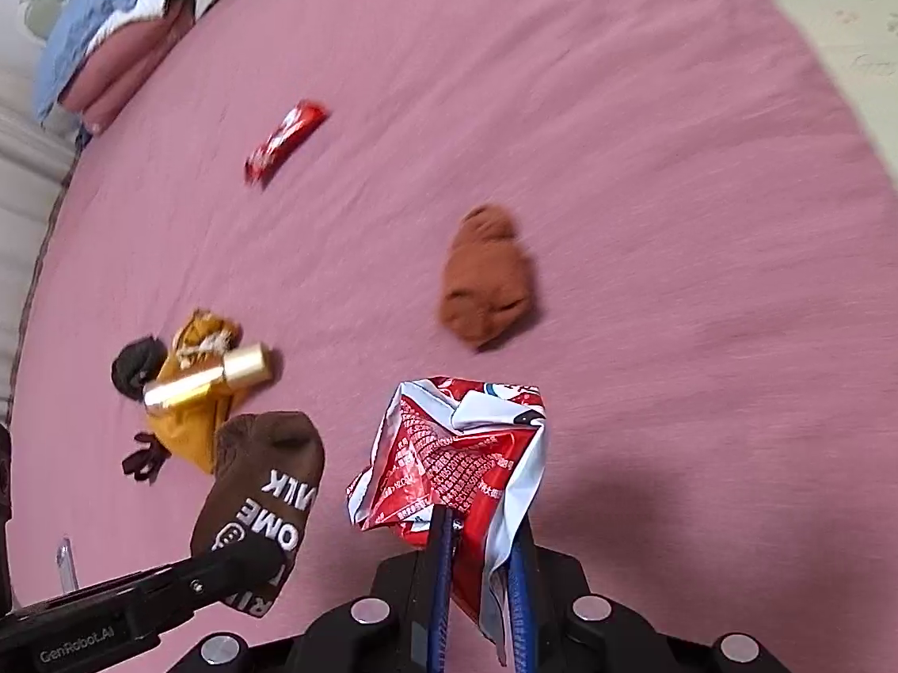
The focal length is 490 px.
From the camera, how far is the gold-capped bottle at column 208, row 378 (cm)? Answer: I'd estimate 36 cm.
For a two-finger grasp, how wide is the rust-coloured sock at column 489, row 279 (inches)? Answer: Roughly 2 in.
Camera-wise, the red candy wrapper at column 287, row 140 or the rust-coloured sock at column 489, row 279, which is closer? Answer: The rust-coloured sock.
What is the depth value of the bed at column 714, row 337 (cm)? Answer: Approximately 23 cm.
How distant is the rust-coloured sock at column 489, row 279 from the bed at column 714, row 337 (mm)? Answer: About 123 mm apart.
